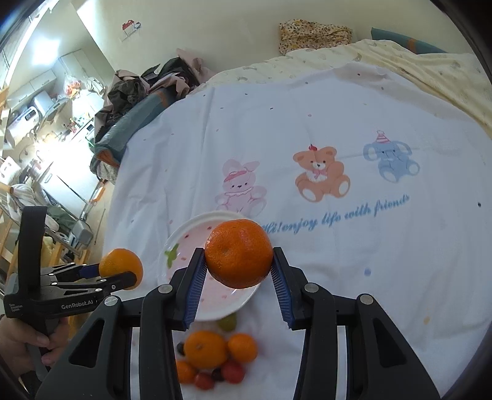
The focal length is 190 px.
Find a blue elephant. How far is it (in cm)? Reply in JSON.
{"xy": [395, 164], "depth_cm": 26.5}
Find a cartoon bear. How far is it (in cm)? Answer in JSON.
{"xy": [323, 177], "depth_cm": 32.4}
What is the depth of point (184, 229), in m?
0.359
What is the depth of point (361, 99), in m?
0.405
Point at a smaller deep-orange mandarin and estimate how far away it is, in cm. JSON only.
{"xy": [238, 247], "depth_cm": 10.2}
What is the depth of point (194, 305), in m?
0.074
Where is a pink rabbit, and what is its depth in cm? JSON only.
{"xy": [243, 198], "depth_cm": 37.5}
